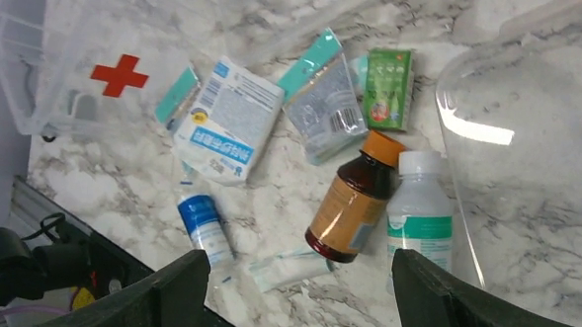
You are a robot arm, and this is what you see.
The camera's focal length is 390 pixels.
In top-left-origin pixel coordinates, is the y of the white medicine bottle at pixel (420, 207) minus the y of the blue label at pixel (203, 136) positive or negative? Answer: positive
If the photo is rotated 90 degrees clockwise, which ends up farther left: the white medicine bottle at pixel (420, 207) or the blue label at pixel (203, 136)? Answer: the white medicine bottle
